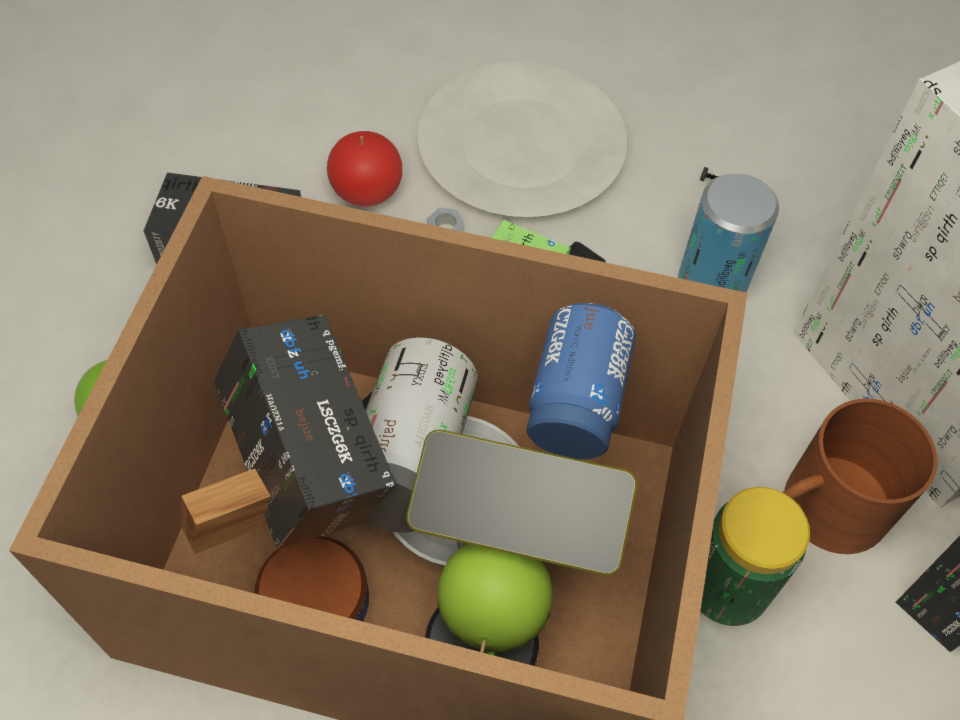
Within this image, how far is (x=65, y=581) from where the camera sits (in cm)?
65.4

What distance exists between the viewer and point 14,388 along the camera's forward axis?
0.936 m

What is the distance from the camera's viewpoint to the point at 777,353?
38.30 inches

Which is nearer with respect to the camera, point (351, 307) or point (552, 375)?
point (552, 375)

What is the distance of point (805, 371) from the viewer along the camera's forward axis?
963mm

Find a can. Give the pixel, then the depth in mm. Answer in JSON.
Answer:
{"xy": [729, 232], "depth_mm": 898}

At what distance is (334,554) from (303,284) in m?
0.213

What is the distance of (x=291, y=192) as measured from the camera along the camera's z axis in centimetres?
96.6

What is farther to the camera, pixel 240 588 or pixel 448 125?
pixel 448 125

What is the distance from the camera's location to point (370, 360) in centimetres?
92.3

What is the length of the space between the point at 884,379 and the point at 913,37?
510mm

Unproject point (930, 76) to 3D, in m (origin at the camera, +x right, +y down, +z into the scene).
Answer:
(0.303, -0.191, 0.719)

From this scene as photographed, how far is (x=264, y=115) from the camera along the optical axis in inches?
43.83

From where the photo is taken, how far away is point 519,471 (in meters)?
0.733

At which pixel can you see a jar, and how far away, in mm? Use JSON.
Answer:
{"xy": [752, 554], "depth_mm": 736}

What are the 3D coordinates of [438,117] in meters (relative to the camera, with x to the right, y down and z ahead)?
(-0.043, -0.250, 1.101)

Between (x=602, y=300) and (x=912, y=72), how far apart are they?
620 millimetres

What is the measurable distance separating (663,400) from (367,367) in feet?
0.849

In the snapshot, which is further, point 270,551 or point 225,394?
point 270,551
